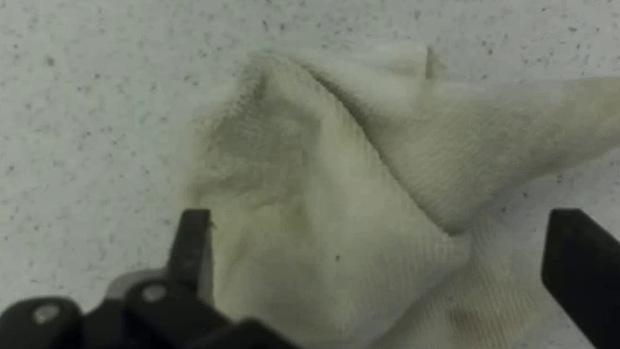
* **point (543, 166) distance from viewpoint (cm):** 20
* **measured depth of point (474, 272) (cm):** 25
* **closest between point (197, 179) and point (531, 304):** point (197, 179)
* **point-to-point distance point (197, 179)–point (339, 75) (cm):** 6
